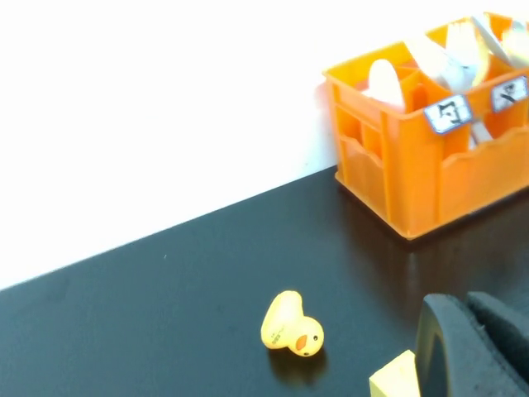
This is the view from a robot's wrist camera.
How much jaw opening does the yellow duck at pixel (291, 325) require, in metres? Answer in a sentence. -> A gripper closing on the yellow duck at pixel (291, 325) needs an opening of about 0.046 m.
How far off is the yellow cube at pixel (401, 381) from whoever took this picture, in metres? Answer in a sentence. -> From the lens, the yellow cube at pixel (401, 381) is about 0.322 m away.
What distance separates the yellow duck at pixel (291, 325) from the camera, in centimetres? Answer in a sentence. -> The yellow duck at pixel (291, 325) has a depth from the camera of 38.1 cm.
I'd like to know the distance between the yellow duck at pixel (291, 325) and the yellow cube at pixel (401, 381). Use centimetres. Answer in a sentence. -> The actual distance between the yellow duck at pixel (291, 325) and the yellow cube at pixel (401, 381) is close to 9.2 cm.
